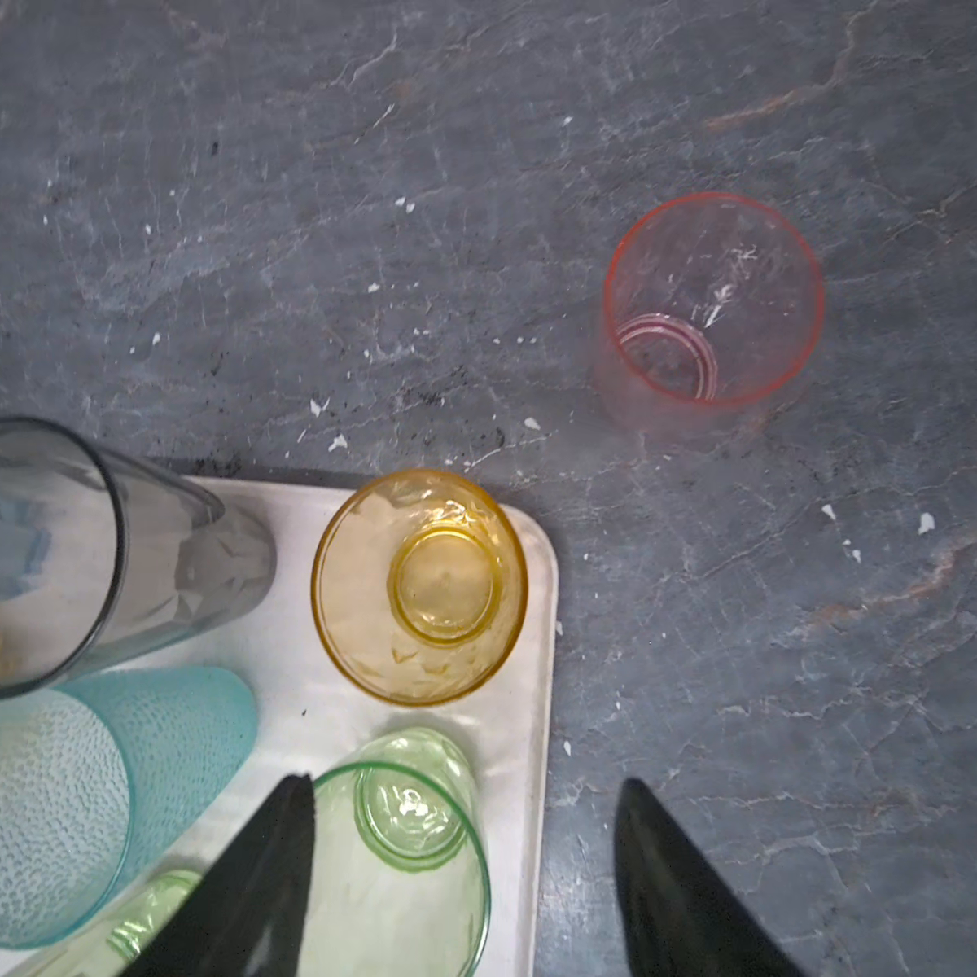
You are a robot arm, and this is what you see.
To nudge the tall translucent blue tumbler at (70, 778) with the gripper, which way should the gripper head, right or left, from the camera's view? Left
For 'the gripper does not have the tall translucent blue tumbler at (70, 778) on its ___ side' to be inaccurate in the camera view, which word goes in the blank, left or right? Left
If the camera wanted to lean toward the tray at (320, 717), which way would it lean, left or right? Left
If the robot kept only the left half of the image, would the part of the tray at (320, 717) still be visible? Yes
